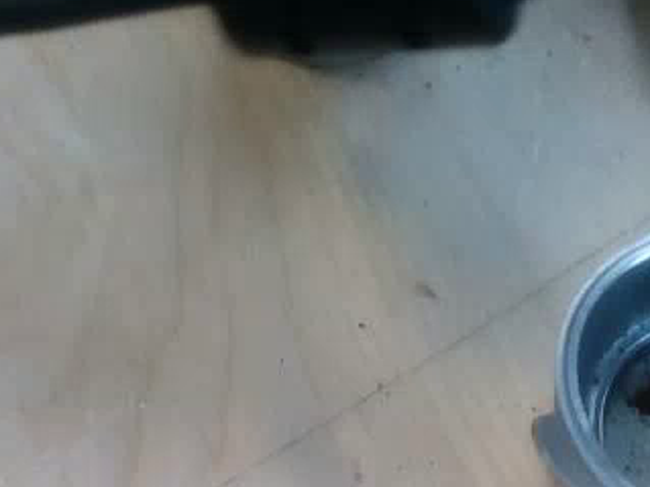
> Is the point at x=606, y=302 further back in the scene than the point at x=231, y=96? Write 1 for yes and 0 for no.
0
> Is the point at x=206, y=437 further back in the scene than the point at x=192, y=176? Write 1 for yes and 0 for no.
0
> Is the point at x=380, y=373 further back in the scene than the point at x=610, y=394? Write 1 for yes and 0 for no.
1
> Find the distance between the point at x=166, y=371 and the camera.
It's about 232 millimeters away.
